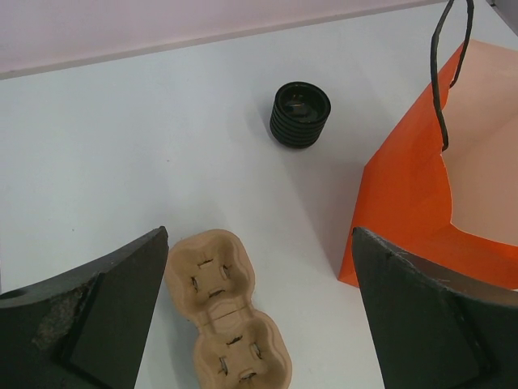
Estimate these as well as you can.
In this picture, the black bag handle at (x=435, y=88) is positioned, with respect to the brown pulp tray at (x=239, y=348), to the right.
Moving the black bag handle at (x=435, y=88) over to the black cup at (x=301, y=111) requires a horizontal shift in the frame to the left.
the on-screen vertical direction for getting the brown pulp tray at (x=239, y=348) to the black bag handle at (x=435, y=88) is up
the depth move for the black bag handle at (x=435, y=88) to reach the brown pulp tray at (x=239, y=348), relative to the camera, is farther
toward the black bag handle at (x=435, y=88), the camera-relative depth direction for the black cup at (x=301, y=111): closer
